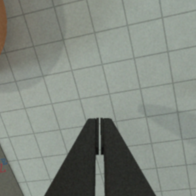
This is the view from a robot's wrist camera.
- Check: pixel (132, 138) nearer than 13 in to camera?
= yes
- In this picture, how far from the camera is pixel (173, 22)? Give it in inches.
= 5.5
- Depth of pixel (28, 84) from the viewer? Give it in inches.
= 6.7
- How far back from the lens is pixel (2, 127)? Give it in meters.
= 0.188
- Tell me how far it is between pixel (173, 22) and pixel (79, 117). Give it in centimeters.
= 8.8
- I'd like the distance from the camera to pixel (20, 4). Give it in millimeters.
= 150
